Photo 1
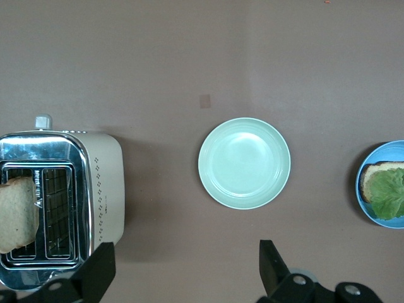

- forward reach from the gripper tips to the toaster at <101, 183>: 243 millimetres
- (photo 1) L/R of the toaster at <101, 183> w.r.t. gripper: Left
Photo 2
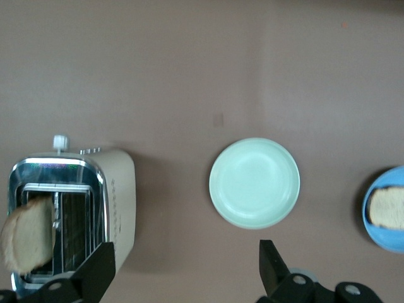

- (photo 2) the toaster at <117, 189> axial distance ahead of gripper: 254 millimetres
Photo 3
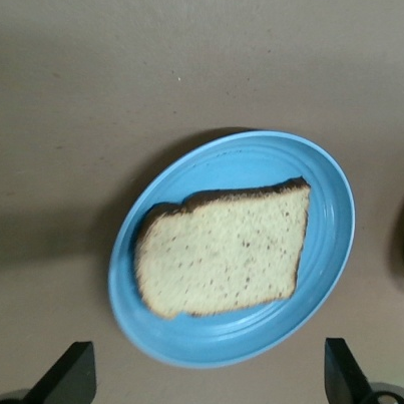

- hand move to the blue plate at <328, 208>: 86 millimetres to the right, 43 millimetres up, 162 millimetres forward
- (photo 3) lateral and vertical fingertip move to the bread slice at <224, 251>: 1 millimetre to the right, 16 millimetres up
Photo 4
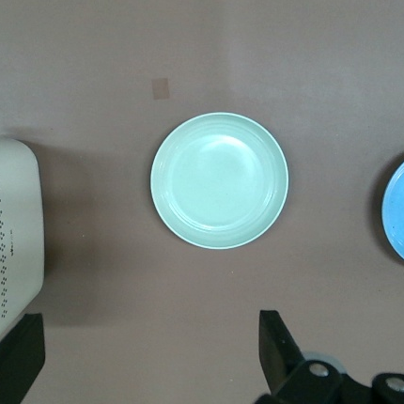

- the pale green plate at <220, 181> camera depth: 541 millimetres
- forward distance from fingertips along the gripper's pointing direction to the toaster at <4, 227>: 250 millimetres
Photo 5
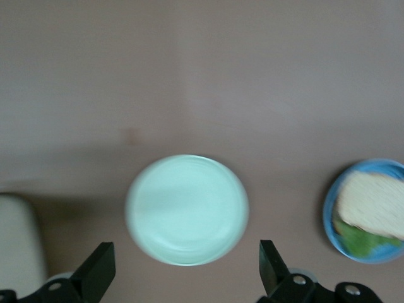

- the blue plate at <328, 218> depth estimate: 454 millimetres
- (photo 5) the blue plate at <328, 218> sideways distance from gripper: 242 millimetres to the right
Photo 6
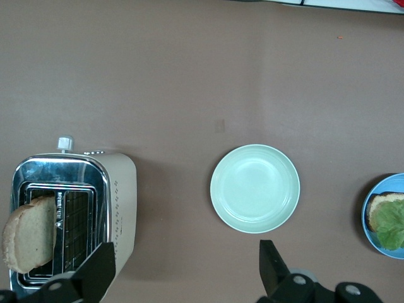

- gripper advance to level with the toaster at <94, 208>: 207 millimetres
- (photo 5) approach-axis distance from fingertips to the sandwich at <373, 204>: 287 millimetres
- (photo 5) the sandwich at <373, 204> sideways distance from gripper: 327 millimetres to the right
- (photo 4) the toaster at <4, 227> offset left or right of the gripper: 188 millimetres to the left
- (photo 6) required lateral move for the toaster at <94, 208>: Left
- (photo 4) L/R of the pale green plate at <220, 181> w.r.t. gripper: Right
